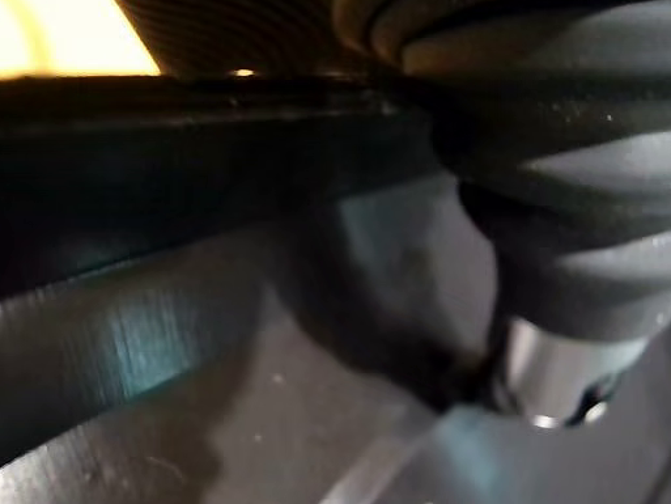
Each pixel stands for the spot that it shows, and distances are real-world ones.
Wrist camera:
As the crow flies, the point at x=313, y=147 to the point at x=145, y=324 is five centimetres.
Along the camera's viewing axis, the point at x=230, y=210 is ten centimetres out.
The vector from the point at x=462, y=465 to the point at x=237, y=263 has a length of eight centimetres.
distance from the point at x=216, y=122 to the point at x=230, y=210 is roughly three centimetres
